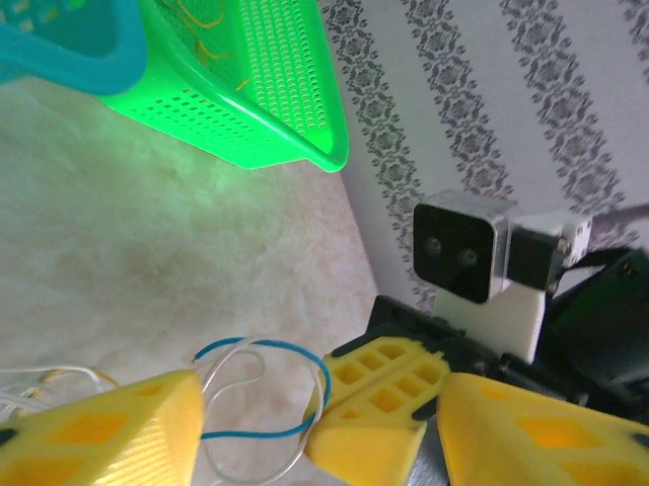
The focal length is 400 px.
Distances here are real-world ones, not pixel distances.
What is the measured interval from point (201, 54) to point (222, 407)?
316 mm

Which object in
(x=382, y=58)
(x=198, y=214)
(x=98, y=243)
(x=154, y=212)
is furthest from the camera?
(x=382, y=58)

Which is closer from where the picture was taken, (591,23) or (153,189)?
(153,189)

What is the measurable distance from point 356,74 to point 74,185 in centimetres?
59.0

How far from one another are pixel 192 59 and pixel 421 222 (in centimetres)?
14.6

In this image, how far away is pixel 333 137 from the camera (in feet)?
1.304

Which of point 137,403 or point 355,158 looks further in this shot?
point 355,158

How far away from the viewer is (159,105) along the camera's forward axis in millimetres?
259

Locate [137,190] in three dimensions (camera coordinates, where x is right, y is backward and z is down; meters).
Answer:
(-0.125, -0.275, -0.039)

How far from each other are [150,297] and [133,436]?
0.212 m

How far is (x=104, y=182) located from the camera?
0.254 metres

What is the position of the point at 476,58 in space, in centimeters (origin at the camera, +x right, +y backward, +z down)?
(25.2, -63.0, -30.0)

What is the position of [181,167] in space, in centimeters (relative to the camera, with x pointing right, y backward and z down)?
(-11.1, -32.2, -6.4)

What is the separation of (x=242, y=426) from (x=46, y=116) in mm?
245

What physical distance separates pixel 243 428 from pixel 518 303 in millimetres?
221

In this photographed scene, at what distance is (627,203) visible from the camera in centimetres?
56.4

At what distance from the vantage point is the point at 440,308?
206 mm

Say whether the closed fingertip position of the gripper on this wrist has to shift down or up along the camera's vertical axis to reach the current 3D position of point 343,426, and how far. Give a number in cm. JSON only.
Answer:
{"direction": "down", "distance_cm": 2.6}

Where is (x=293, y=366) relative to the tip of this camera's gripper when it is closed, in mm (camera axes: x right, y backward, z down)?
(-24, -285, 80)

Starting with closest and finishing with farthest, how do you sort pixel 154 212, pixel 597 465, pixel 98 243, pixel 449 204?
pixel 597 465, pixel 449 204, pixel 98 243, pixel 154 212

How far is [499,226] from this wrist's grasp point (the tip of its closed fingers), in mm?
104

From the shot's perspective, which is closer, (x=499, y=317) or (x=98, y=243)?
(x=499, y=317)

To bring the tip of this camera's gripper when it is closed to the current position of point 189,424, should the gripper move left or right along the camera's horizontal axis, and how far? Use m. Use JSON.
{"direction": "left", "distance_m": 0.029}

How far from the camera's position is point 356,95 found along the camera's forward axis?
716mm

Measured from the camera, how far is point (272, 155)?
35.1 centimetres

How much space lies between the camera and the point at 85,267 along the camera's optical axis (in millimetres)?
226

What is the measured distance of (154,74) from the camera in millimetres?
225
